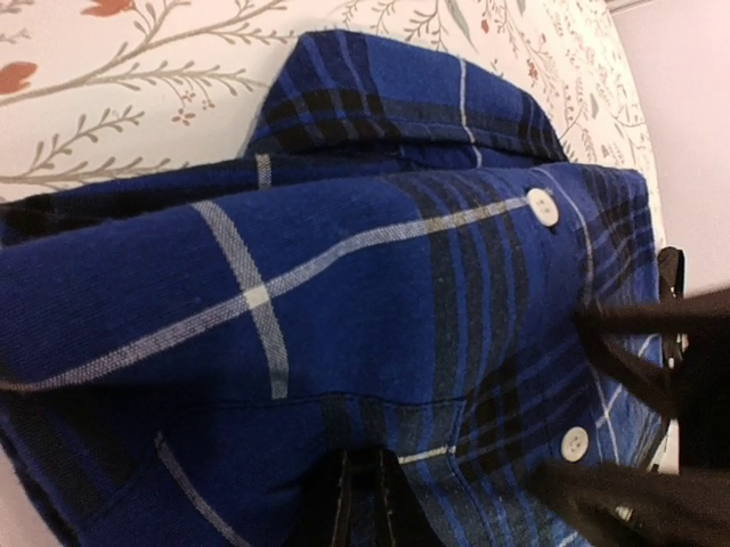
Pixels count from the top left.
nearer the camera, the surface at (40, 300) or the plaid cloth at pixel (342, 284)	surface at (40, 300)
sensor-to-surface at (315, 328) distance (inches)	3
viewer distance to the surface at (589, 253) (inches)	5
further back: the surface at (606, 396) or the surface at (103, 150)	surface at (606, 396)
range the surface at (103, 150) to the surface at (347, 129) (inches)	2
